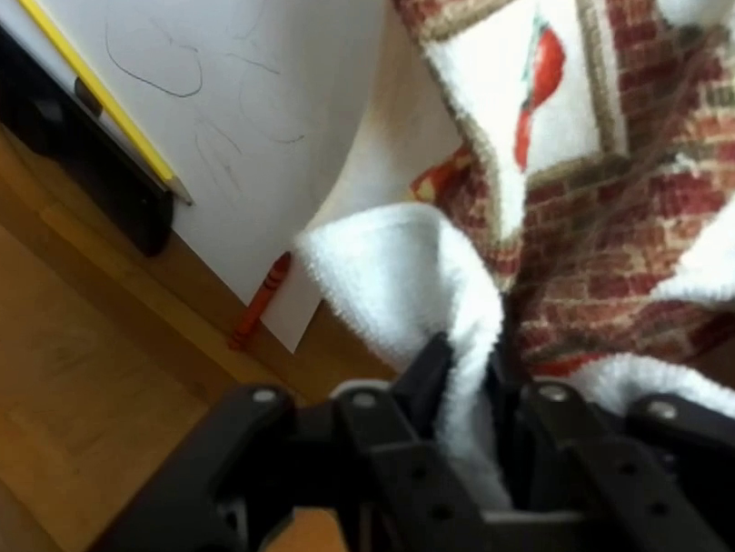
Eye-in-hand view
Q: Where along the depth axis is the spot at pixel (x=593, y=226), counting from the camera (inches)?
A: 7
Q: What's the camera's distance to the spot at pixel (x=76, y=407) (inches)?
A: 15
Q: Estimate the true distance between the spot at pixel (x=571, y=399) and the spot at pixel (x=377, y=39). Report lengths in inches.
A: 6
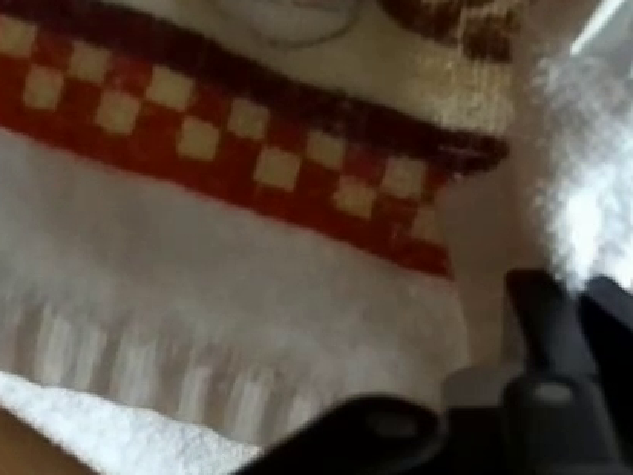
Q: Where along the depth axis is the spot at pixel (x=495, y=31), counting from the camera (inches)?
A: 8
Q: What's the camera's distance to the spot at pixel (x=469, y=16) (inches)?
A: 8
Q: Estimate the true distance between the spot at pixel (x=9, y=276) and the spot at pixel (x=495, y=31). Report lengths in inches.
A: 4
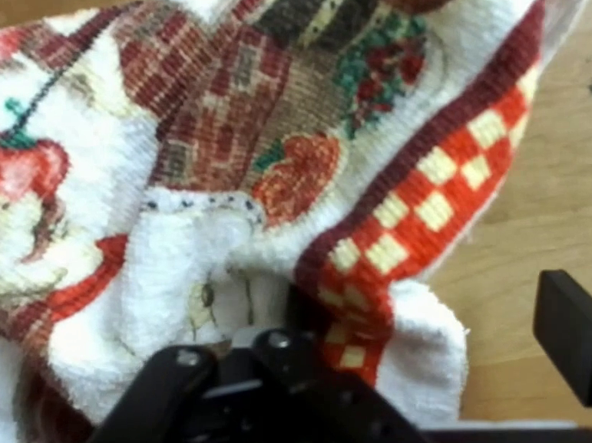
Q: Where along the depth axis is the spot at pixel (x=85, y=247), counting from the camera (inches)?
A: 6
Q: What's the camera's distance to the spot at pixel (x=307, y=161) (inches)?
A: 5
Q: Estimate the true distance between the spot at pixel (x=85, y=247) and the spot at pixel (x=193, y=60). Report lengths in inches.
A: 2
